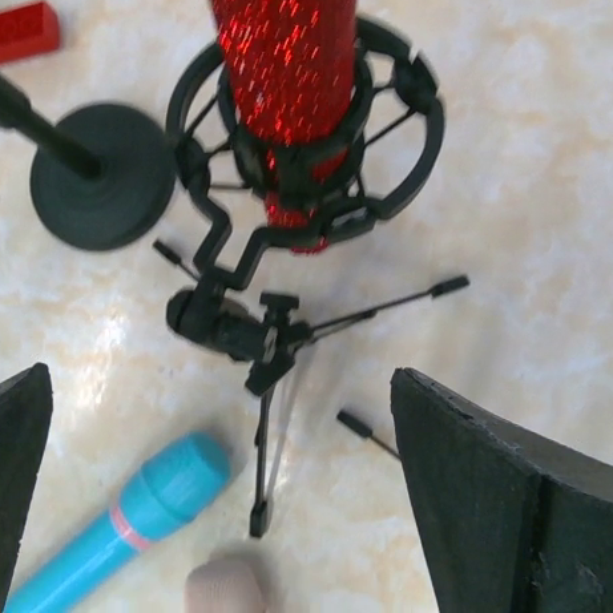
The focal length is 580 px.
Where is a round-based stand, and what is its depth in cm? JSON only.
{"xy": [100, 210], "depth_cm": 39.8}
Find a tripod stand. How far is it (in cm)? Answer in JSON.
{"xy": [209, 319], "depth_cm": 18.1}
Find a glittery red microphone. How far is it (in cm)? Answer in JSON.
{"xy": [283, 13], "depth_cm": 13.3}
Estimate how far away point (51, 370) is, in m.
0.406
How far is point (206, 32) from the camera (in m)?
0.416
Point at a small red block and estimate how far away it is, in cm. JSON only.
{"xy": [17, 31], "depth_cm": 43.4}
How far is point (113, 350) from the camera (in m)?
0.397
